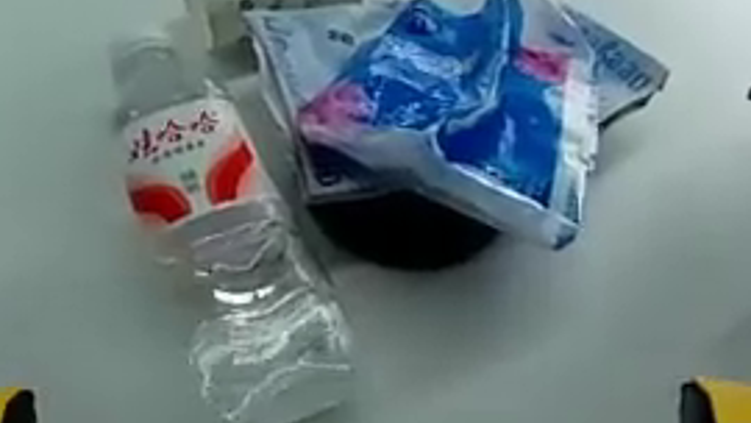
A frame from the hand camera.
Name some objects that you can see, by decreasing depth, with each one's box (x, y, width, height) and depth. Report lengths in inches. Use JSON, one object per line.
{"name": "blue plastic packet", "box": [248, 0, 422, 206], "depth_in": 10.2}
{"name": "black round bowl", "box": [309, 192, 192, 78], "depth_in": 9.8}

